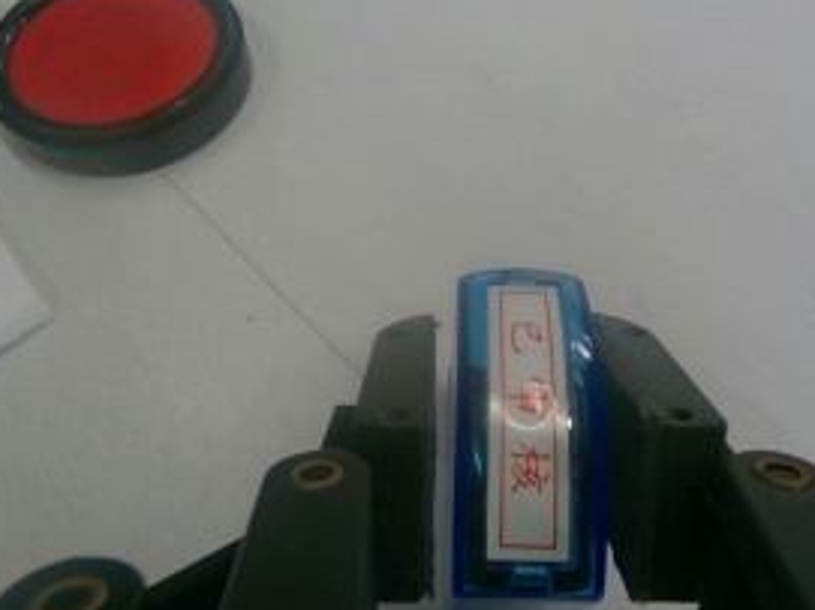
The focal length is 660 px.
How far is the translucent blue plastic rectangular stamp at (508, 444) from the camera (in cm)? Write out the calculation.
Real size ≈ 1.9 cm
Edges: (455, 443), (602, 446)
Apparent size = √((602 − 455)² + (446 − 443)²) = 147 px
Depth = focal length × real size ÷ apparent size = 660 × 1.9 ÷ 147 = 8.5 cm
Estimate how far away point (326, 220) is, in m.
0.166
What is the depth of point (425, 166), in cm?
17.4
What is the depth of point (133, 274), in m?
0.160
